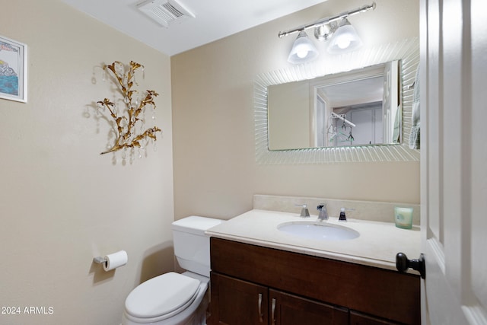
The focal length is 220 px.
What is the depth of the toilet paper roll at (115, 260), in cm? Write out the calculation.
Opposite edges: (102, 265), (128, 256)
Real size ~ 18.3 cm
Apparent size = sqrt((128 - 102)**2 + (265 - 256)**2) = 28 px
Depth = focal length * real size / apparent size = 220 * 18.3 / 28 = 143.8 cm
